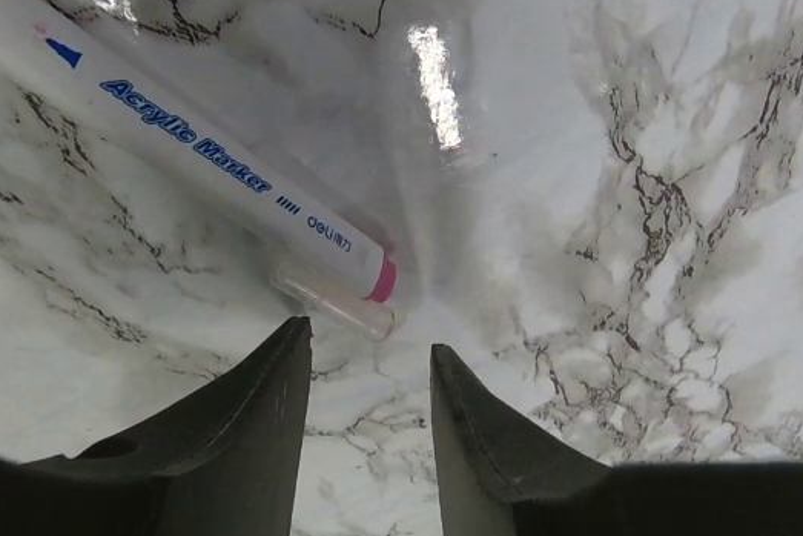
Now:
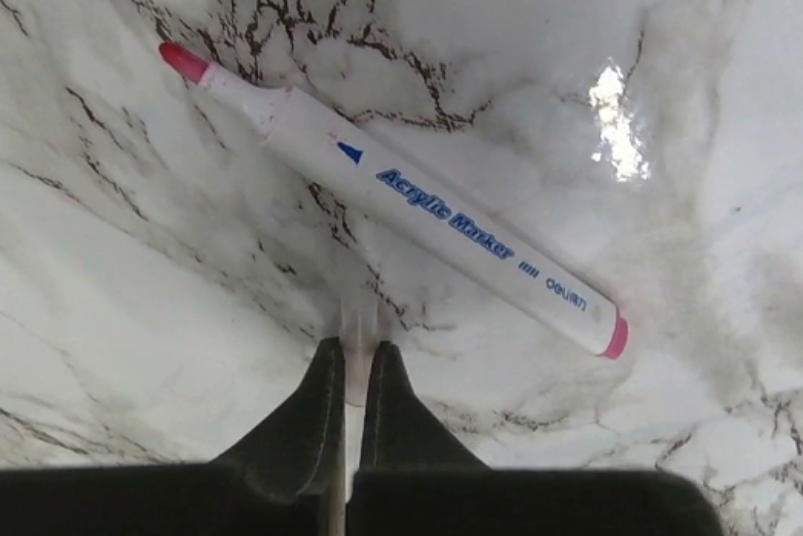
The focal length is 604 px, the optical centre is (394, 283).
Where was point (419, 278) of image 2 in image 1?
[175, 214]
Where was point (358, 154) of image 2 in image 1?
[75, 56]
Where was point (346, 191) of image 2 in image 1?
[63, 100]
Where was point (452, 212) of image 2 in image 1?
[197, 137]
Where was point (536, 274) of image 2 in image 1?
[296, 210]
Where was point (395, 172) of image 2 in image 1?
[125, 84]
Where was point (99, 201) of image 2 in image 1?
out of view
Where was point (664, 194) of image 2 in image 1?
[426, 134]
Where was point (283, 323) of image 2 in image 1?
[13, 263]
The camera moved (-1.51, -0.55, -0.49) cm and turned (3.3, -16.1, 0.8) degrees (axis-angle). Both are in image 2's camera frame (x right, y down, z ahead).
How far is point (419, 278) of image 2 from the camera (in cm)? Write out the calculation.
Match in image 1: (175, 214)
Lens distortion: small
With the camera's turn undone = (175, 214) rotated by (-3.3, 16.1, -0.8) degrees = (354, 254)
Shift in x = 354 - 419 = -65 px
Pixels from centre = 354 - 394 = -40 px
Depth = (focal length * move right - pixels from centre * move ahead) / shift = (604 * (-1.51) - (-40) * (-0.49)) / (-65) = (-912.04 - 19.6) / (-65) = -931.64 / (-65) = 14.3 cm
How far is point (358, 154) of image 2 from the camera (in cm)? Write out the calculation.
Match in image 1: (75, 56)
Lens distortion: small
With the camera's turn undone = (75, 56) rotated by (-3.3, 16.1, -0.8) degrees = (270, 118)
Shift in x = 270 - 358 = -88 px
Pixels from centre = 270 - 394 = -124 px
Depth = (focal length * move right - pixels from centre * move ahead) / shift = (604 * (-1.51) - (-124) * (-0.49)) / (-88) = (-912.04 - 60.76) / (-88) = -972.8 / (-88) = 11.1 cm
